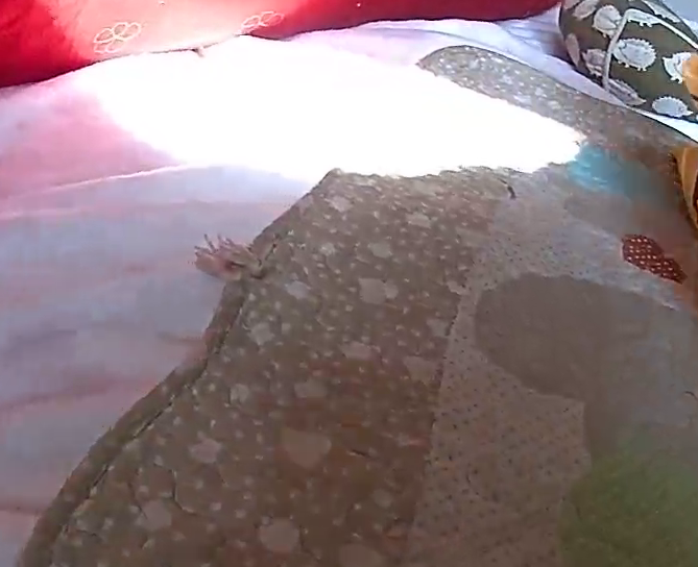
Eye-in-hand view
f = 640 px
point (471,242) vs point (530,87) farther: point (530,87)
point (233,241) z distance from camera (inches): 11.1
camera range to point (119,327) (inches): 9.7
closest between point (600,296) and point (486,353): point (486,353)
